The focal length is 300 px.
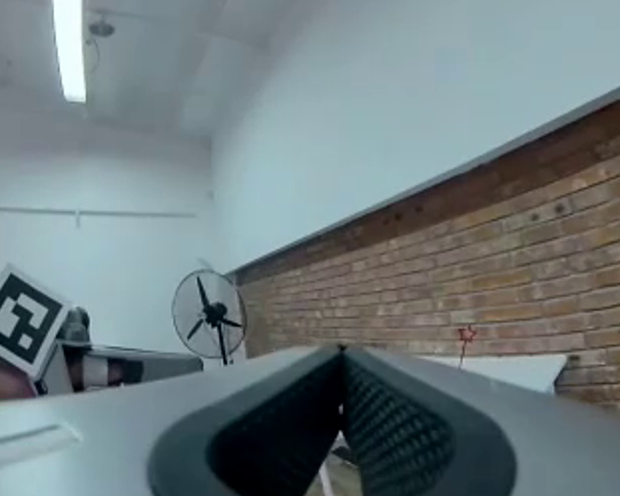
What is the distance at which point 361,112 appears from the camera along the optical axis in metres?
1.237

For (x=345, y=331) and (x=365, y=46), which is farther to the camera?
(x=345, y=331)

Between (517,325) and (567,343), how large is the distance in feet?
0.568

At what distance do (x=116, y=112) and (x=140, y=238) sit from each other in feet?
4.388

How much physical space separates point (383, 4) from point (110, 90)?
2634 mm

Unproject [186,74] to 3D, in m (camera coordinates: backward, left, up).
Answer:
(-2.341, 1.142, 1.508)

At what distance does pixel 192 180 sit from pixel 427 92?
2933 millimetres

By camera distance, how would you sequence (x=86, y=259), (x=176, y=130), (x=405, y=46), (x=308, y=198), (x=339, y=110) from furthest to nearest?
(x=176, y=130) → (x=86, y=259) → (x=308, y=198) → (x=339, y=110) → (x=405, y=46)

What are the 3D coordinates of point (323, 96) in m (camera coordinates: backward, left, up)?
(-1.474, -0.064, 0.805)

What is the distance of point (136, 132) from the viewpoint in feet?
9.947

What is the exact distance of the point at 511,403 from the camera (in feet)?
0.216

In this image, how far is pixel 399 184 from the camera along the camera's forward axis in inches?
43.32

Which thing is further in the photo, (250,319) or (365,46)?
(250,319)

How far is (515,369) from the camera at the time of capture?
2.603 ft

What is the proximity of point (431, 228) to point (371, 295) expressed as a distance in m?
0.490

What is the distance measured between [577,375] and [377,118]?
1.190 meters

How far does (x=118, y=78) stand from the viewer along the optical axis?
2250 mm

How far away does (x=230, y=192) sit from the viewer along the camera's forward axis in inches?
110.43

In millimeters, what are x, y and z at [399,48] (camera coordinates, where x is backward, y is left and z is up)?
(-1016, -354, 802)

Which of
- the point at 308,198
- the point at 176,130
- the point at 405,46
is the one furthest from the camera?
the point at 176,130

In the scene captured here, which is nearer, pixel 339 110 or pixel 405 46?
pixel 405 46

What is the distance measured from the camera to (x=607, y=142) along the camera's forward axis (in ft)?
1.898

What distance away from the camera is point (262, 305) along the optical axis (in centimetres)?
266.4
